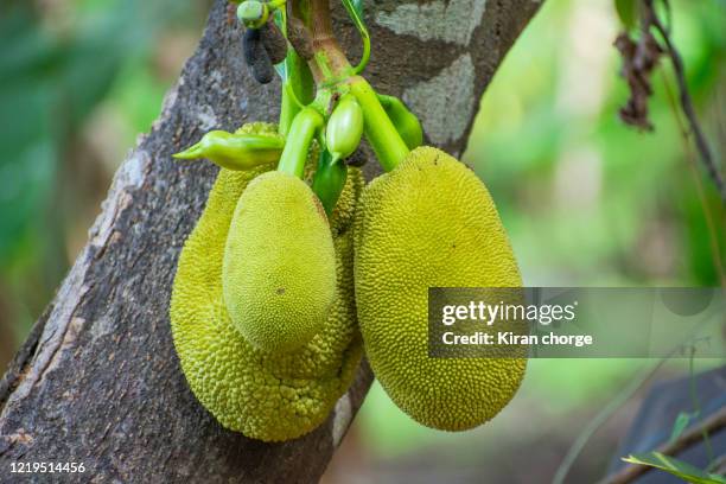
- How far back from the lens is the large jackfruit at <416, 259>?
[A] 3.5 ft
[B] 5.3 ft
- B
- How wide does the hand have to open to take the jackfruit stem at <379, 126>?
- 0.1 ft
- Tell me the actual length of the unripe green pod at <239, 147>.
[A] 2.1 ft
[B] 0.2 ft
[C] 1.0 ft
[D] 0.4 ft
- D
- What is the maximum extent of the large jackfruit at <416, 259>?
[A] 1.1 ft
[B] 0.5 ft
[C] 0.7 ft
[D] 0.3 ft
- A
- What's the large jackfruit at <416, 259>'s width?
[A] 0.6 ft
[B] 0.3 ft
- A
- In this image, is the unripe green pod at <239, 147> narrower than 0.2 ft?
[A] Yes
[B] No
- A
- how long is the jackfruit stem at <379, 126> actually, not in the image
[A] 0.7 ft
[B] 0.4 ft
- B
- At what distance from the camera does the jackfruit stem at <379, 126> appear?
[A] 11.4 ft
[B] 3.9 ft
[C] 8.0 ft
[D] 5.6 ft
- D
